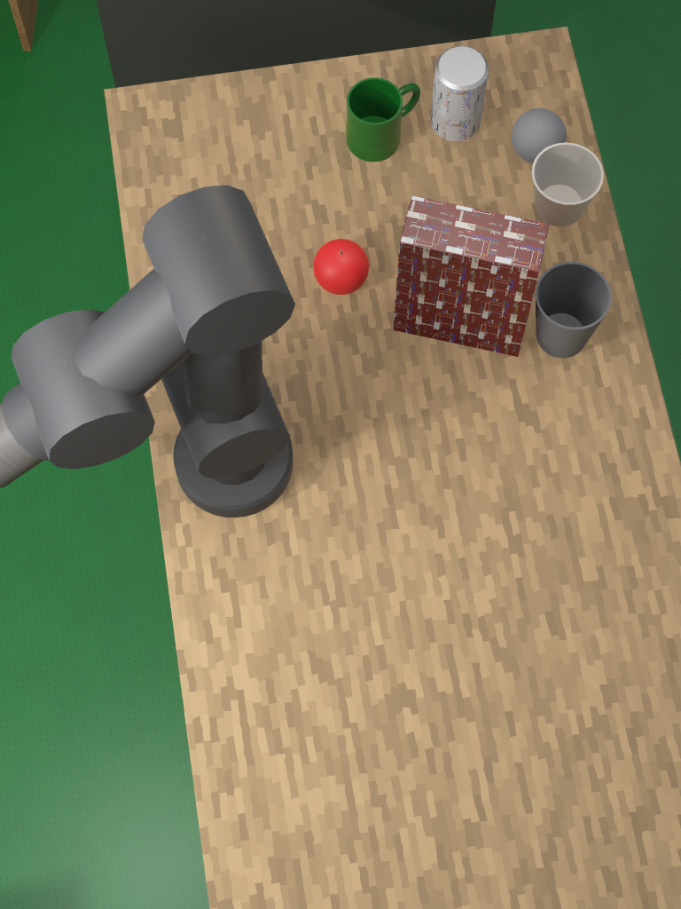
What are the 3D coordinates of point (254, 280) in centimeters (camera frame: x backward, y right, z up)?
(-140.9, -7.6, 15.4)

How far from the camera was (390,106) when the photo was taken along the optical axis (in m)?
2.043

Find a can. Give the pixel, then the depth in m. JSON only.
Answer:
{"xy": [458, 93], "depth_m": 1.964}

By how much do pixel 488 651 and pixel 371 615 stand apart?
140 millimetres

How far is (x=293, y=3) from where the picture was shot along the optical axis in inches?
100.43

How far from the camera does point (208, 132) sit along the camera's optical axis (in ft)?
6.801

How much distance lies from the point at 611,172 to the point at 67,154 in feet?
3.196

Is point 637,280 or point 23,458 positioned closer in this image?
point 23,458

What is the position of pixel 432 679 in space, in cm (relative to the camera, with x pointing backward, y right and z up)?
(-180.6, 10.4, -25.5)

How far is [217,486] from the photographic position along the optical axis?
1854 millimetres

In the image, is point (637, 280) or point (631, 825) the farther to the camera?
point (637, 280)

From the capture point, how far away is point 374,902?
1715mm

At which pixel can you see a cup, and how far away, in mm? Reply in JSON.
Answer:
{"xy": [565, 182], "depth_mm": 2036}

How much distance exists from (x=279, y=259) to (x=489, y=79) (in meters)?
0.384

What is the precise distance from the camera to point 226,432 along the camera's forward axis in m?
1.681

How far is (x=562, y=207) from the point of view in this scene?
1957 mm

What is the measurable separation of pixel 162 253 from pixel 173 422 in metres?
0.505

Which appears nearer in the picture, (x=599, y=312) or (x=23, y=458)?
(x=23, y=458)

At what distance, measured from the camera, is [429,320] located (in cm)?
192.1
